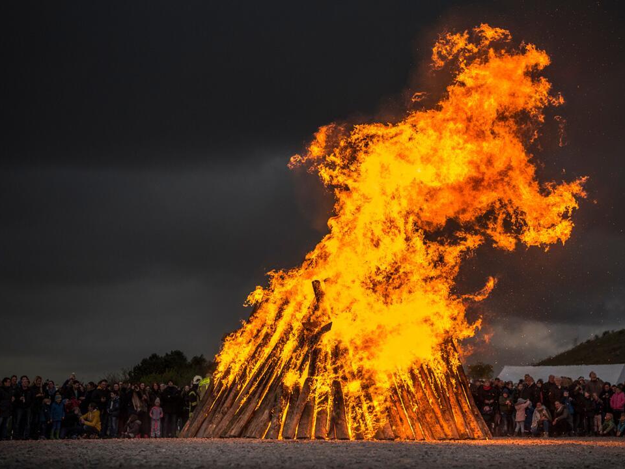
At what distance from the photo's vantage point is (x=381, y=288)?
60.3ft

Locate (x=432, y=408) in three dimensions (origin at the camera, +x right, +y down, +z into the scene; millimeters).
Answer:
(2726, 3950, 18112)

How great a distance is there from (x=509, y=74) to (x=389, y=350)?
7198 mm

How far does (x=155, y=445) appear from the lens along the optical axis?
1548 cm

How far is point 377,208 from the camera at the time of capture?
18.8 m

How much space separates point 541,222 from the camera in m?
19.0

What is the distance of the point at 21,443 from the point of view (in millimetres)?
16614

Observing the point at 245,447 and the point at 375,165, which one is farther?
the point at 375,165

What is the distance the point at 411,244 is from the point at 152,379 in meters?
31.5

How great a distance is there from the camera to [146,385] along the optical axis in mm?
25770

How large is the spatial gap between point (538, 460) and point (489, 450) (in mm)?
1605

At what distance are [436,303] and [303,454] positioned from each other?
6.24 m

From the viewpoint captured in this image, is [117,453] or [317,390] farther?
[317,390]

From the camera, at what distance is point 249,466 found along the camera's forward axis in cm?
1192

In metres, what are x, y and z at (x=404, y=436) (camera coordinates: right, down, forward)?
(2.00, 4.40, 17.38)

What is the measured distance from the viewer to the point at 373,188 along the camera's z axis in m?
18.8

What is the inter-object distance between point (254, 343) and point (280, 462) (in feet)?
27.0

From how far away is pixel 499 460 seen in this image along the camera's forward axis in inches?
523

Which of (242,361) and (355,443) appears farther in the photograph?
(242,361)

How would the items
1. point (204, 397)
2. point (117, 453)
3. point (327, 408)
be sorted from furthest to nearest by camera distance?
point (204, 397) > point (327, 408) > point (117, 453)

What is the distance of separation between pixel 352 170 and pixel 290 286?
11.4 feet

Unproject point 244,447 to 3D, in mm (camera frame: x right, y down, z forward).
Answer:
(-1243, 3902, 14717)

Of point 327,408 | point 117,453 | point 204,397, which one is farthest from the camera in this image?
point 204,397
